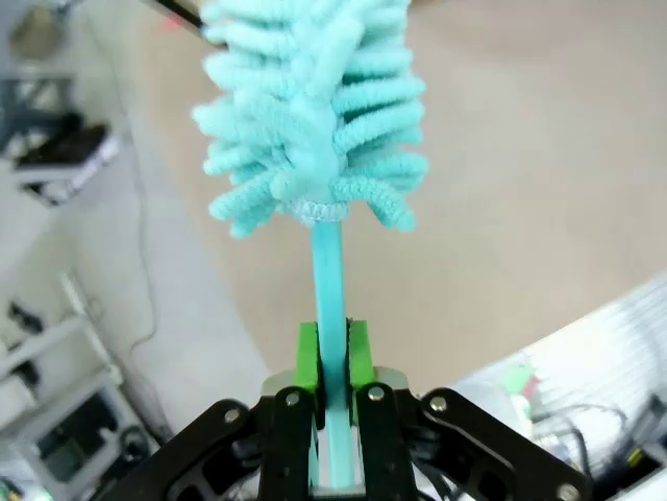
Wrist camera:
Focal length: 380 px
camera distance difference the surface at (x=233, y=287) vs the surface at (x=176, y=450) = 33.7cm.
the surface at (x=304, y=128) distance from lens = 9.7cm.
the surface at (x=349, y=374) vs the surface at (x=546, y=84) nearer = The surface at (x=349, y=374).
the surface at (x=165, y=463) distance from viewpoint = 7.8cm.
